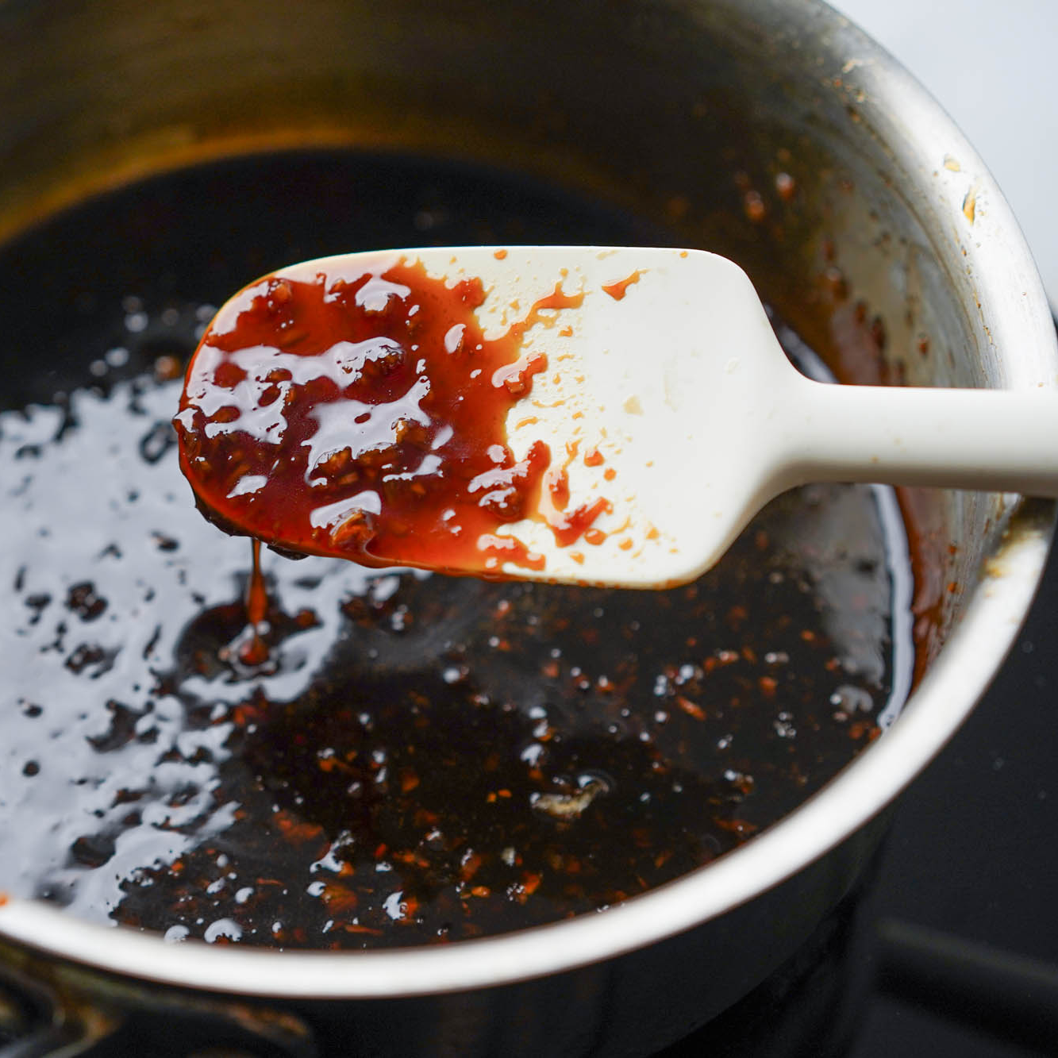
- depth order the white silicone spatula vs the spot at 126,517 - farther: The spot at 126,517.
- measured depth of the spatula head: 28.7 centimeters.
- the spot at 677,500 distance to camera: 27.3 centimeters.
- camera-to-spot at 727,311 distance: 27.5 centimeters.
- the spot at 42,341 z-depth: 35.7 centimeters.
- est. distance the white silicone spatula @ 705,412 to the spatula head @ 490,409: 3.3 centimeters.
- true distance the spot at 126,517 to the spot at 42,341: 4.8 centimeters.
